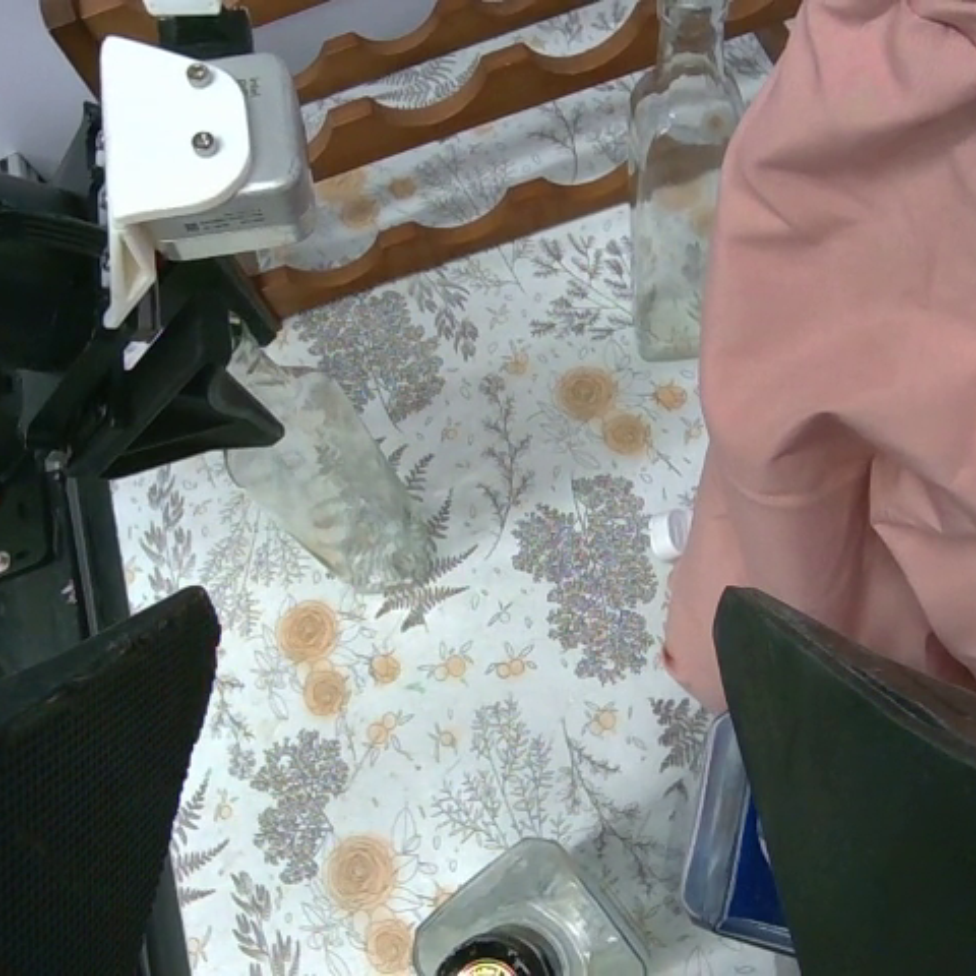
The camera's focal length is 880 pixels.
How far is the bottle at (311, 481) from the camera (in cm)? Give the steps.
Real size ≈ 6.5 cm
Edge pixels: (274, 521), (364, 427)
Size in pixels = √((364 − 274)² + (521 − 427)²) = 130 px
Distance = focal length × real size / size in pixels = 880 × 6.5 / 130 = 44.0 cm
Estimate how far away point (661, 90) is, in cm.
41.1
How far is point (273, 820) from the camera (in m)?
0.517
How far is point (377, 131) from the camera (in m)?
0.523
